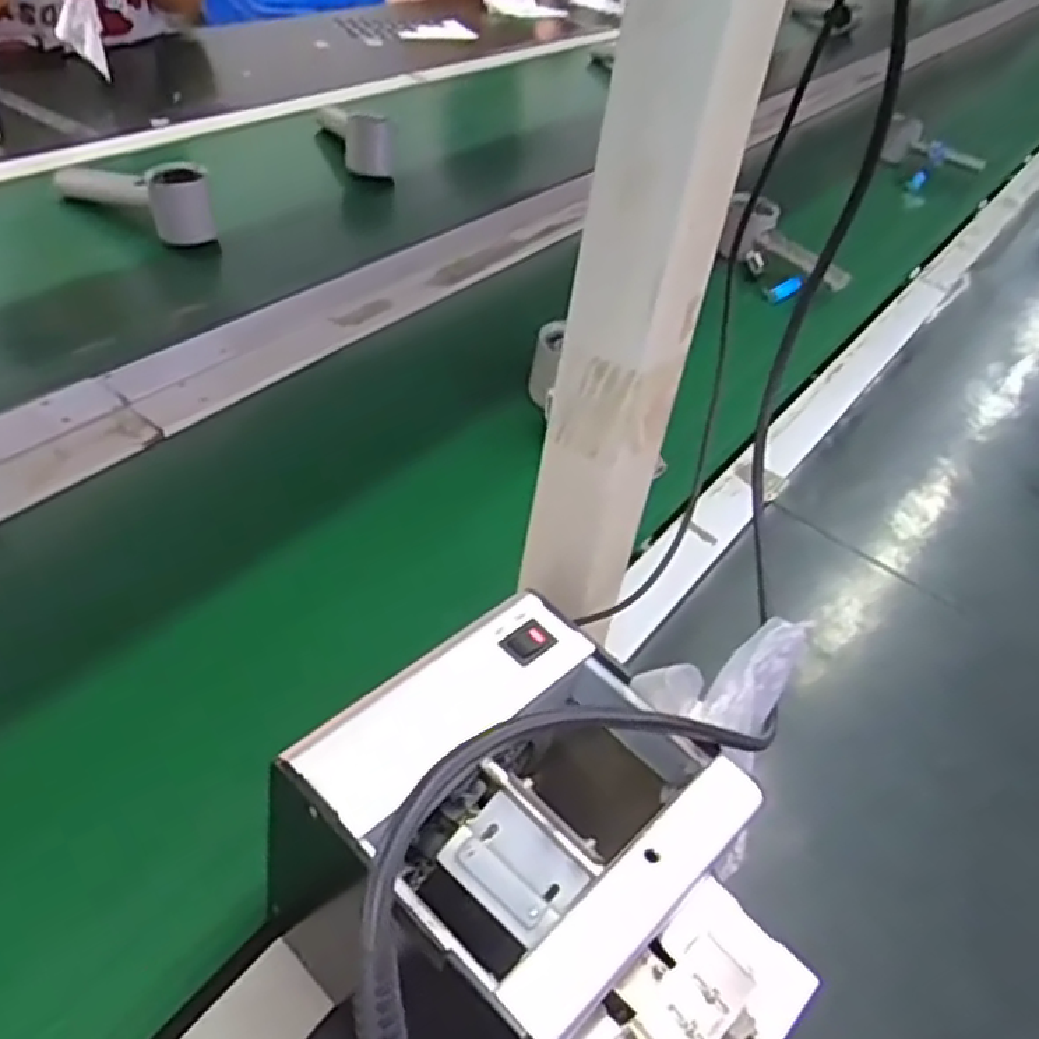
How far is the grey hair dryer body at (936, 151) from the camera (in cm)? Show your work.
Edges: (886, 136), (985, 167)
Real span ≈ 14.8 cm
Span in the image = √((985 - 886)² + (167 - 136)²) = 104 px
Focal length ≈ 900 px
Depth = focal length · real span / span in the image = 900 · 14.8 / 104 = 128.1 cm
